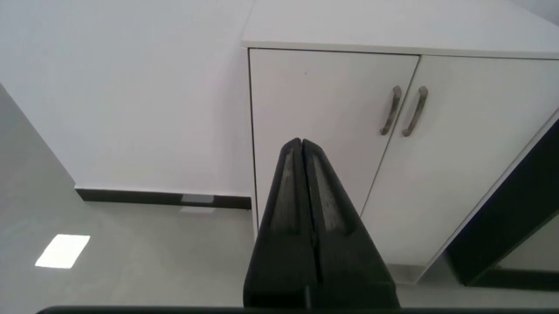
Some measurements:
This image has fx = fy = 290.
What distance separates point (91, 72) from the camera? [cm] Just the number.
70.0
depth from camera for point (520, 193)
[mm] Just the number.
703
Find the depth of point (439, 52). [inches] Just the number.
16.8
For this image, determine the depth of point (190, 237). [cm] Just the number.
97.6
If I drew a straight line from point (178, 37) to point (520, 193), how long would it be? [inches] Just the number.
35.3
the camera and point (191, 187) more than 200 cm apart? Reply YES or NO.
NO
